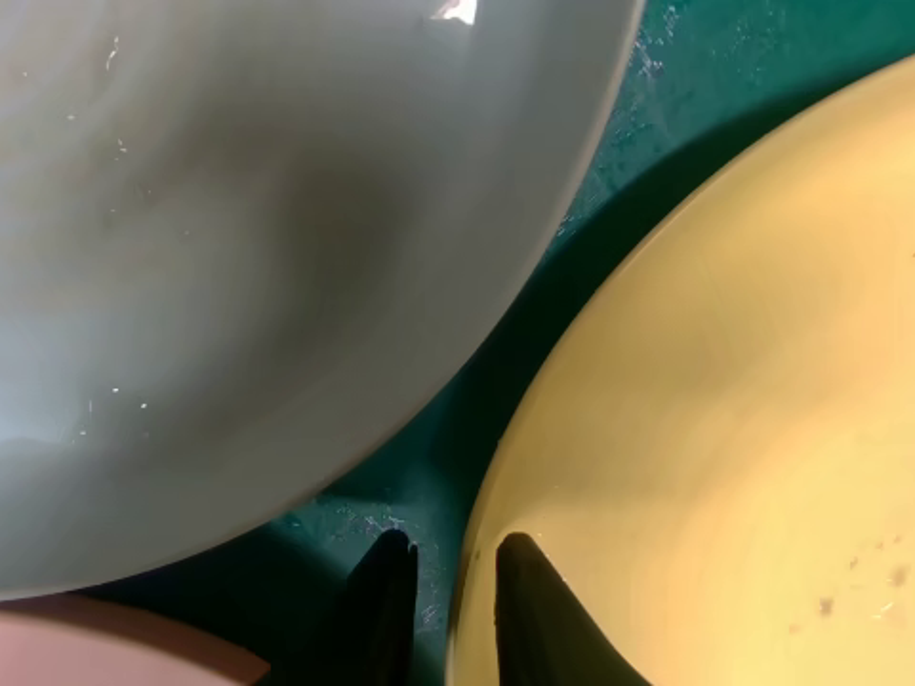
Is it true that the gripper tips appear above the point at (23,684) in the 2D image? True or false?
True.
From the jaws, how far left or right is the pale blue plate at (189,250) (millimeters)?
I'd say 39 mm to the left.
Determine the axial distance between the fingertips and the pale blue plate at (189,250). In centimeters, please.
1.9 cm or so.
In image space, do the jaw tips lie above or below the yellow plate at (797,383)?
In the image, the jaw tips are below the yellow plate at (797,383).
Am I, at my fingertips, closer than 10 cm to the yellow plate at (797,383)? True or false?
True.
